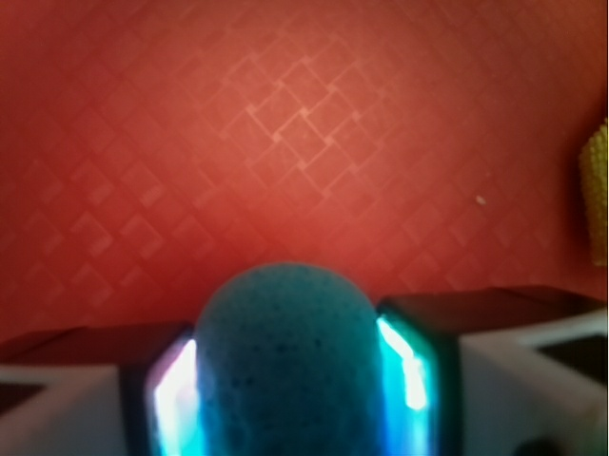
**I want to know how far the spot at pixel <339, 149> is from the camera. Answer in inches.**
2.8 inches

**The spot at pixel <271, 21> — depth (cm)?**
7.0 centimeters

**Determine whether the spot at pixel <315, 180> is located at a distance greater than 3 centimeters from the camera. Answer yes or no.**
Yes

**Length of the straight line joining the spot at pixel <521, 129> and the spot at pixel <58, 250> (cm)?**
11.6 centimeters

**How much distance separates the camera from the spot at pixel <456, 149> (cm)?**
7.4 centimeters

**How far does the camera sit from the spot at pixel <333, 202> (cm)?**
7.3 centimeters

